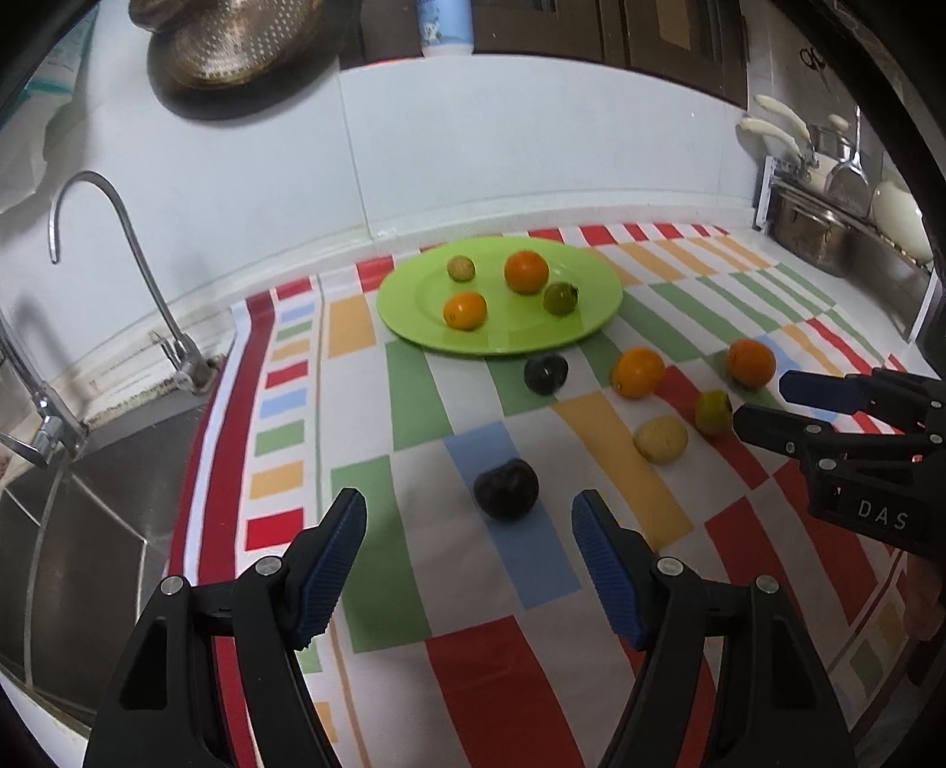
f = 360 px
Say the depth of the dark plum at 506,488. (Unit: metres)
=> I'd estimate 0.161 m.
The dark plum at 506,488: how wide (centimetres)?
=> Roughly 3.1 cm.
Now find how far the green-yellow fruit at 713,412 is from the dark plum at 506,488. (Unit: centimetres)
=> Roughly 13.2 cm.
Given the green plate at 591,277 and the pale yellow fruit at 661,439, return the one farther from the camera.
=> It would be the green plate.
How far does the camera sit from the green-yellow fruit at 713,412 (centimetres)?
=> Depth: 17.8 cm.
